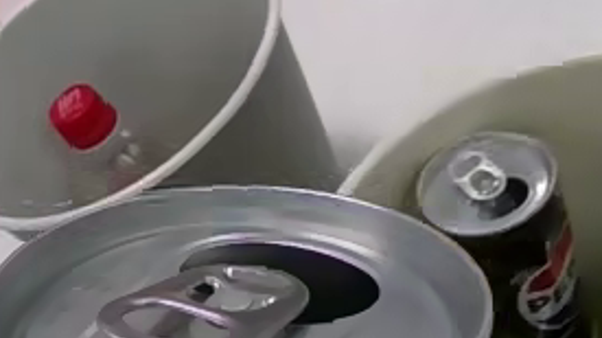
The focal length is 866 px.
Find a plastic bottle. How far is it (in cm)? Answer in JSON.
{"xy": [91, 126], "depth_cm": 47.3}
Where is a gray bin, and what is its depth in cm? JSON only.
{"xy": [193, 42], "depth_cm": 55.3}
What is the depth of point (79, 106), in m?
0.469
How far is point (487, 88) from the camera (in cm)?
33.9
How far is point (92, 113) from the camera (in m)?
0.472
